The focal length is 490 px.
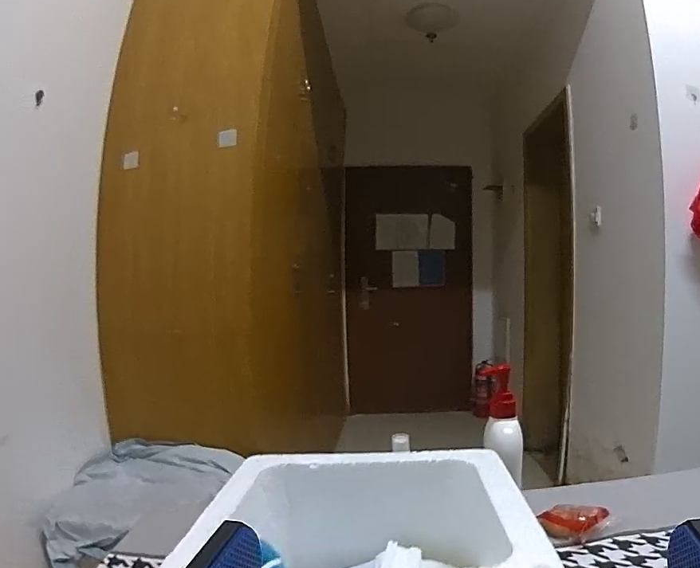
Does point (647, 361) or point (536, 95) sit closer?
point (647, 361)

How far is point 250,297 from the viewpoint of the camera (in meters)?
1.52

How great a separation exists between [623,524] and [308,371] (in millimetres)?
2041

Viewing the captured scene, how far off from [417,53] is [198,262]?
2.27 metres

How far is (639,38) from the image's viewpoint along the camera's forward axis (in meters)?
1.39

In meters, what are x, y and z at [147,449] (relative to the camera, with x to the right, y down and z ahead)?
(-0.702, 0.506, 1.480)

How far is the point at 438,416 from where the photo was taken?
3.83 metres

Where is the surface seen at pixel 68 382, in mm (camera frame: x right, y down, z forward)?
(-911, 254, 1356)

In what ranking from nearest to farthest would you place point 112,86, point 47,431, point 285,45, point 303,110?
point 47,431
point 112,86
point 285,45
point 303,110

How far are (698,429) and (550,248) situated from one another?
1.68 metres

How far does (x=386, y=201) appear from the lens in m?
4.05

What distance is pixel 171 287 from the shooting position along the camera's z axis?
1540 mm

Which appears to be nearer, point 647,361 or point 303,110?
point 647,361

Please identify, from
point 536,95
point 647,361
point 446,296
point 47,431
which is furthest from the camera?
point 446,296

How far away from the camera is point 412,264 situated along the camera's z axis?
158.15 inches

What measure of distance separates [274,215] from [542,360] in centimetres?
188.7

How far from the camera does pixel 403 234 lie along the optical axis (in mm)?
4032

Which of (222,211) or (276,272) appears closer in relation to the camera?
(222,211)

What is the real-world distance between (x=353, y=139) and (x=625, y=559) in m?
4.02

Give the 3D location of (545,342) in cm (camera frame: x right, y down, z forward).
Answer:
(117.8, 34.1, 278.8)

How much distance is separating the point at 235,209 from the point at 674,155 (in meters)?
1.40

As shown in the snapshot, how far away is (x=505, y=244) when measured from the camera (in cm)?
341.6

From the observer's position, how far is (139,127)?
1566mm
